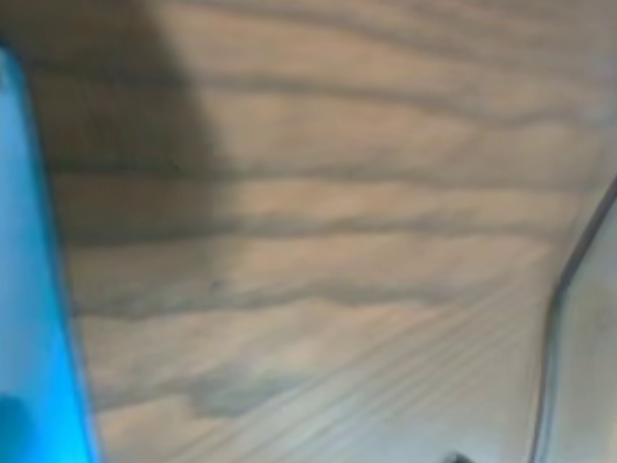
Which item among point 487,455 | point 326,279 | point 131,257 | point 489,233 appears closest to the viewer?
point 131,257

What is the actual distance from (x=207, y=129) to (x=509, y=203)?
15.0cm

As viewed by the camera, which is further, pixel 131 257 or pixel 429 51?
pixel 429 51

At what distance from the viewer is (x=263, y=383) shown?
0.141 m

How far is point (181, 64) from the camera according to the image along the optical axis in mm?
104

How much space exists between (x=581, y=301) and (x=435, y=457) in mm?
151

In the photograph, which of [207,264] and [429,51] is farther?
[429,51]

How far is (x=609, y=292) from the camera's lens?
40.2 centimetres

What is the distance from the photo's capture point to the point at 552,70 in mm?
243

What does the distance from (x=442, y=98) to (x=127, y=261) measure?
10.3 centimetres

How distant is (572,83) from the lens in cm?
26.4

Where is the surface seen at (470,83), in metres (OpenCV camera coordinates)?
(0.041, -0.038, 0.191)

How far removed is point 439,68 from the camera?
0.574 ft

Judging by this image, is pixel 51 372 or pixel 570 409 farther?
pixel 570 409

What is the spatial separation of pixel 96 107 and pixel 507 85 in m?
0.150

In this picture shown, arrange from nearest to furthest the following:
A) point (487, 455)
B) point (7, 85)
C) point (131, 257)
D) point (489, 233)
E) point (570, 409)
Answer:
point (7, 85) → point (131, 257) → point (489, 233) → point (487, 455) → point (570, 409)

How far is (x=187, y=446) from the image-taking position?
0.125 metres

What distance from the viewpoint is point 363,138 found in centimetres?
15.2

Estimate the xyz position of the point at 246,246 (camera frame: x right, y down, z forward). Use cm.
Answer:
(-1.1, 0.3, 12.7)

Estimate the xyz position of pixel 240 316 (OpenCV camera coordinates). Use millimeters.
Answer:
(-13, 16, 129)

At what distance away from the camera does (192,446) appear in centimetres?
12.6

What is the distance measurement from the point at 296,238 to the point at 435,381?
0.327 feet
